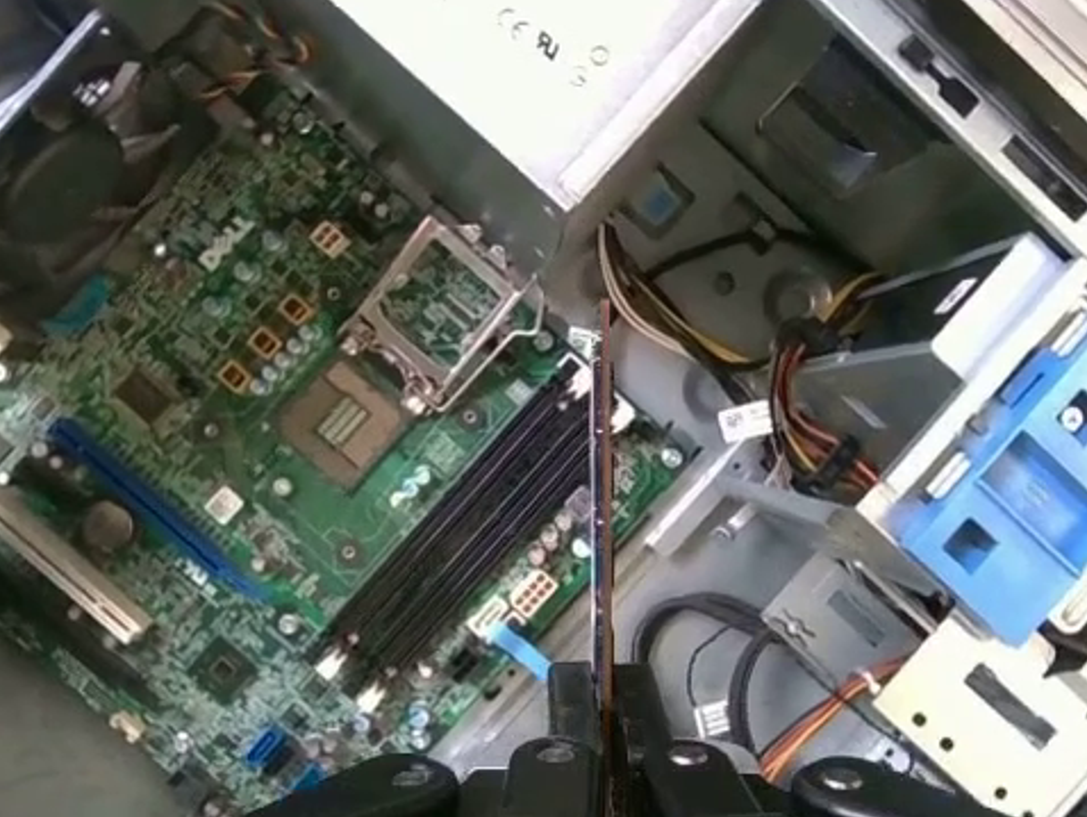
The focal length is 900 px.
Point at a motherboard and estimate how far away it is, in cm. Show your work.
Location: (280, 524)
Endpoints: (92, 707), (490, 263)
Size in pixels = √((490 − 92)² + (707 − 263)²) = 596 px
Real size ≈ 24.4 cm
Distance from the camera = focal length × real size / size in pixels = 900 × 24.4 / 596 = 36.8 cm
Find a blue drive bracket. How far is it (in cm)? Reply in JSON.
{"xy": [1079, 438], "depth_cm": 22.9}
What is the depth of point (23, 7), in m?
0.223
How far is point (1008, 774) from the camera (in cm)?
23.6
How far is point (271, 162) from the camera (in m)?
0.363
